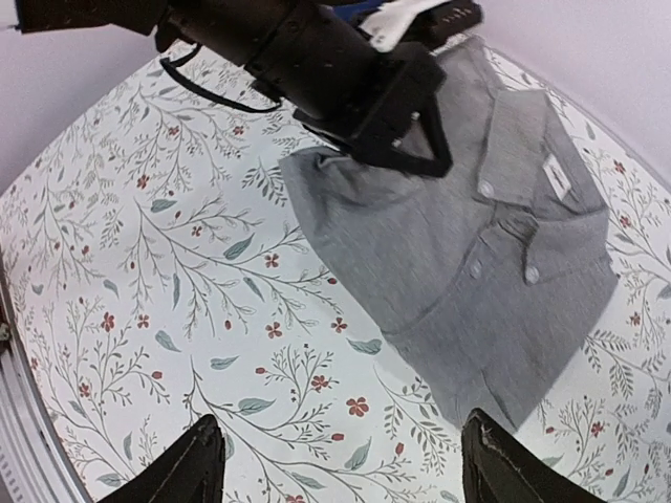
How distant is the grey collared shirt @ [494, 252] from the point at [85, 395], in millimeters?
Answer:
408mm
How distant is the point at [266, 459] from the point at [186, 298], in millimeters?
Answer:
160mm
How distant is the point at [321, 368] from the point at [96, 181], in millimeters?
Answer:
358mm
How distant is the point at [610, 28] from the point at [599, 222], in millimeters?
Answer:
230mm
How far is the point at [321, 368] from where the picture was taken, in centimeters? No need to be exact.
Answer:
28cm
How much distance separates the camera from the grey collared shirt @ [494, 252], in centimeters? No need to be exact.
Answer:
27cm
